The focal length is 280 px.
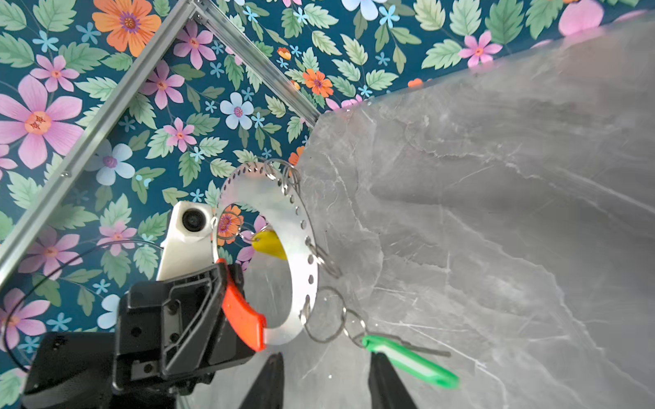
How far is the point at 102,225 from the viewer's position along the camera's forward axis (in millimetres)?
566

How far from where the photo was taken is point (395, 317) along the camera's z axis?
0.347 meters

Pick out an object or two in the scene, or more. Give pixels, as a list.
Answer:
- yellow key [270,246]
- green key [409,361]

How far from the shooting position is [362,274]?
16.32 inches

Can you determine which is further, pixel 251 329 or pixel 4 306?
pixel 4 306

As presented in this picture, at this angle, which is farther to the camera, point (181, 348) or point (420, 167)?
point (420, 167)

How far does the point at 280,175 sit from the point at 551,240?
0.278m

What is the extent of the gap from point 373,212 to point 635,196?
0.948 ft

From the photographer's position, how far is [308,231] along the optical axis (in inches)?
4.97

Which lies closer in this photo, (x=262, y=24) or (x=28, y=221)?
(x=28, y=221)

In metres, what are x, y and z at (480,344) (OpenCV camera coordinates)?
(0.150, 0.130, 0.273)

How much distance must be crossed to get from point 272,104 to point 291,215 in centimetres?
71.2

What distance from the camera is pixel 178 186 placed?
0.649 meters

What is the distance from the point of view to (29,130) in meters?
0.493

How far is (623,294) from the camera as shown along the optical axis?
223 mm

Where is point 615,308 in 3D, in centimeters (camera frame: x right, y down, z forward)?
(23.0, 7.9, 22.2)

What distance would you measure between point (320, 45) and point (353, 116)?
158 mm

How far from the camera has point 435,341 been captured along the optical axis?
0.302m
